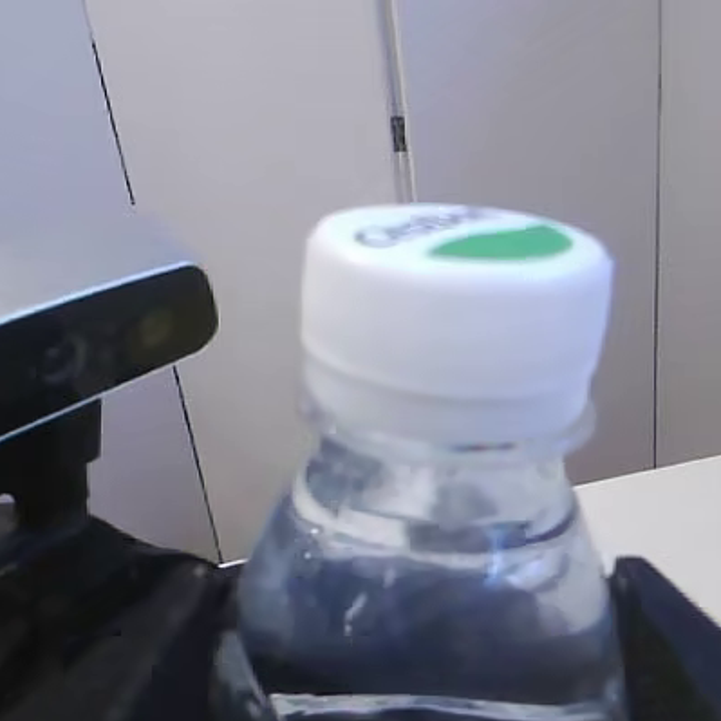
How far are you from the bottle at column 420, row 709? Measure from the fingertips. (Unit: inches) The fingertips are 1.0 in from the bottle at column 420, row 709.
